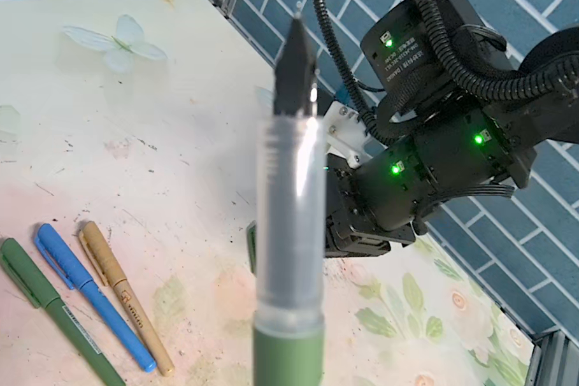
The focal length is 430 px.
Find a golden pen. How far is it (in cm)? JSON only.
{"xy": [95, 243], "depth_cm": 34.8}
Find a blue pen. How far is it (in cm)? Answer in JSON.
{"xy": [57, 253], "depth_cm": 32.9}
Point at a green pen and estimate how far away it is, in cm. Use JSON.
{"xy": [14, 258], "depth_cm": 31.3}
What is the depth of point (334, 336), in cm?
42.4
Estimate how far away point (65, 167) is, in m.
0.38
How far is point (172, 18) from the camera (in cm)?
58.7
